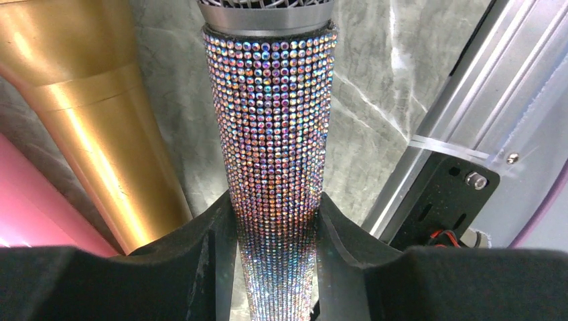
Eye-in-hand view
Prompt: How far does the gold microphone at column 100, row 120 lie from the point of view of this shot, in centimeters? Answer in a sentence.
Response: Measured from the camera, the gold microphone at column 100, row 120 is 9.9 cm away.

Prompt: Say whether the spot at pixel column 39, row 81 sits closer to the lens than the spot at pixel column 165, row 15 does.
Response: yes

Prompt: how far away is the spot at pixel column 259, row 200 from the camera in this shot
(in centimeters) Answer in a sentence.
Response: The distance between the lens and the spot at pixel column 259, row 200 is 10.7 cm.

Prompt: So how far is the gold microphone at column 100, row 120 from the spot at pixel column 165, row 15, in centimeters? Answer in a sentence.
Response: The distance from the gold microphone at column 100, row 120 to the spot at pixel column 165, row 15 is 5.4 cm.

